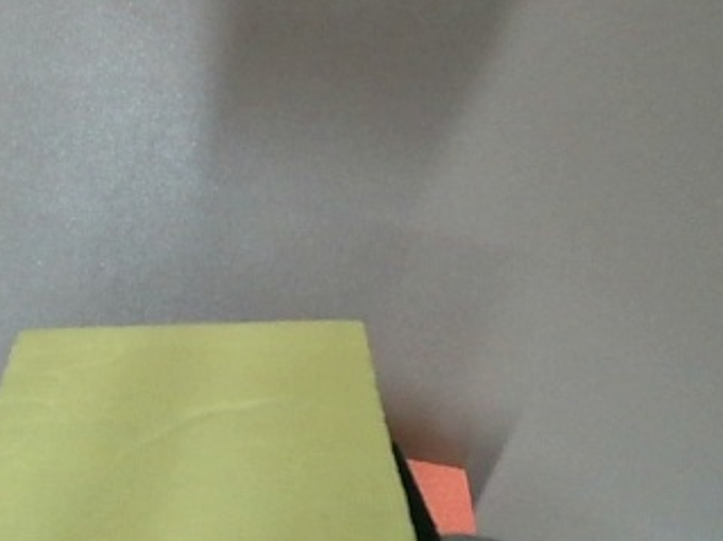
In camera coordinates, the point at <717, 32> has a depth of 25.1 cm.
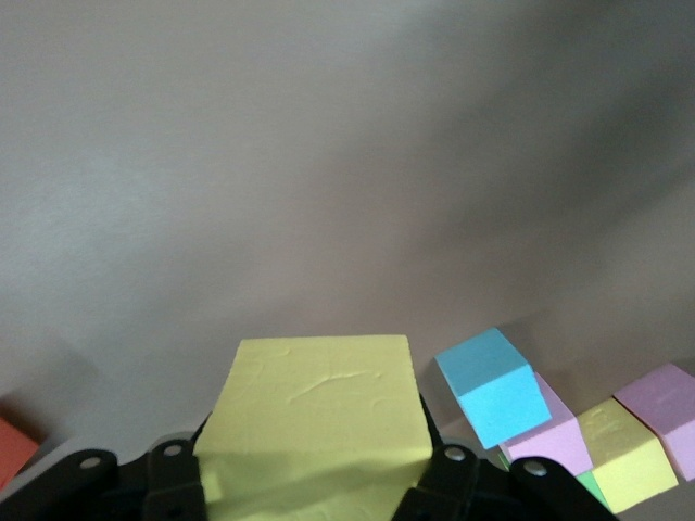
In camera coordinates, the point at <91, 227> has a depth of 30.6 cm.
